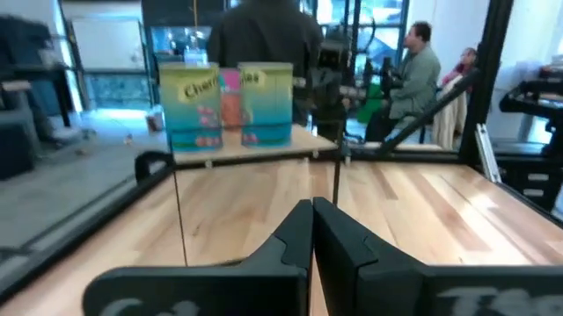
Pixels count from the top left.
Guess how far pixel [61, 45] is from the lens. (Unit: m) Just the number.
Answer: 3.91
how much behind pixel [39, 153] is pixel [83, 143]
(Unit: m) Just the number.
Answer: 0.65
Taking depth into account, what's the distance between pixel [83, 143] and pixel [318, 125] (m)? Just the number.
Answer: 4.00
